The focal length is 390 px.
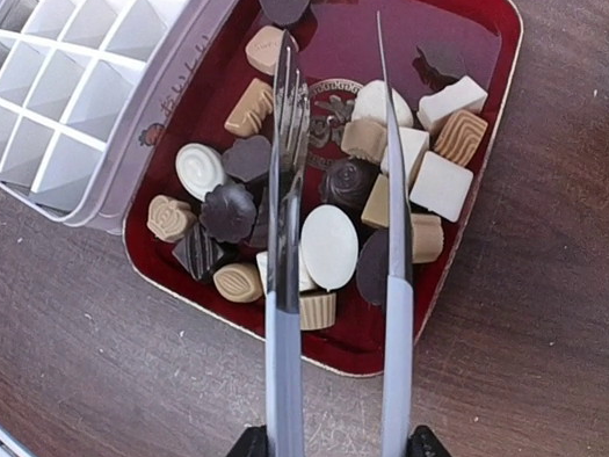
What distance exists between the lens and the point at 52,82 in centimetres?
20.2

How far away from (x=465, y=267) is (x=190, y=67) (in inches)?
7.37

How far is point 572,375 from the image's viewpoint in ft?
0.589

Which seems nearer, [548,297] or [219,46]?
[548,297]

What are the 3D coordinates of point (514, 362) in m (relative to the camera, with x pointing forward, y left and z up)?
(0.186, -0.115, -0.074)

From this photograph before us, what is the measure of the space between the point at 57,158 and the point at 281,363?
18.0 centimetres

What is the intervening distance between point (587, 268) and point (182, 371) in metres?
0.243

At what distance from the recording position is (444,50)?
0.639 ft

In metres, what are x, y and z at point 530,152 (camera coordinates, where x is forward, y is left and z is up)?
(0.197, -0.129, 0.044)

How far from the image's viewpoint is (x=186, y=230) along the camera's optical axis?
0.671 ft

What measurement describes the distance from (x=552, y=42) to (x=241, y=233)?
9.04 inches

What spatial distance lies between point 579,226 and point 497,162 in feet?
0.207

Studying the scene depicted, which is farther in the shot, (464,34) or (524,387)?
(464,34)

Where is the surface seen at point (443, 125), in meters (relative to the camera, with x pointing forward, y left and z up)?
(0.189, -0.071, 0.053)

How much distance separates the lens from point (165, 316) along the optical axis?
0.216 meters

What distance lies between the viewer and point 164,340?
8.45 inches

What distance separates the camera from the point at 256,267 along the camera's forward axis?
200 millimetres

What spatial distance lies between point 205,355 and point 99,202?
10.1 centimetres

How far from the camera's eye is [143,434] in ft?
0.691

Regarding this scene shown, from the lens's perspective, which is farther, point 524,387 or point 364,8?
point 364,8

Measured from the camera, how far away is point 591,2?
7.93 inches
